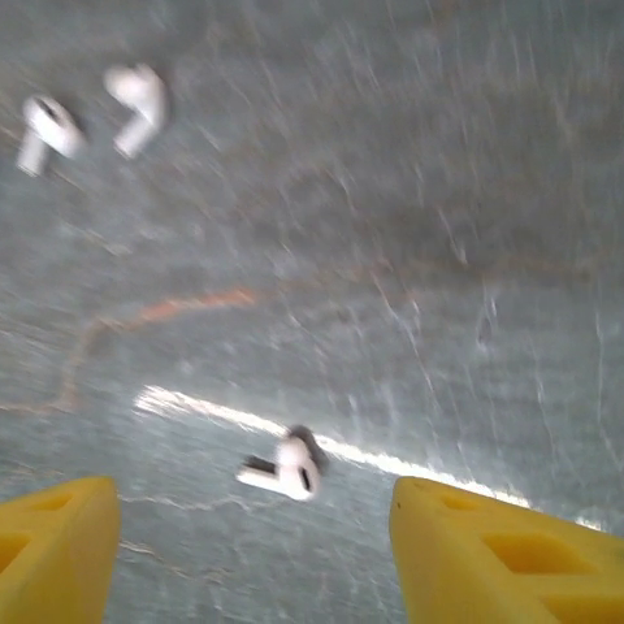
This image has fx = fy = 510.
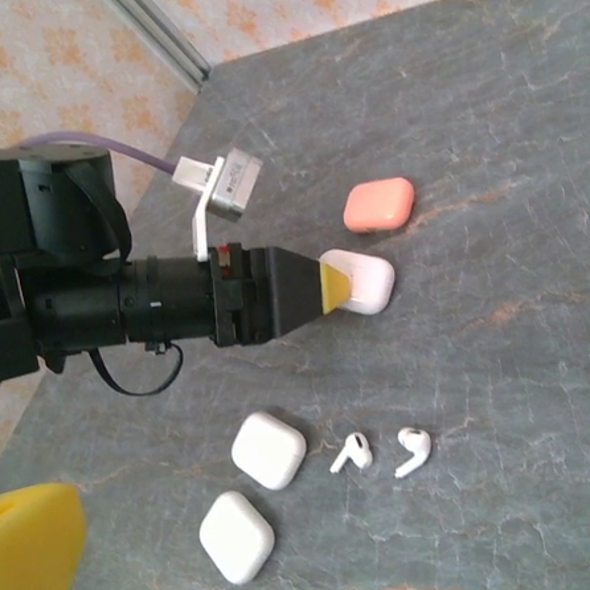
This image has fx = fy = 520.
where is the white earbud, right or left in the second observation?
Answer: right
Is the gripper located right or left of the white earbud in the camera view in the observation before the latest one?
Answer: right
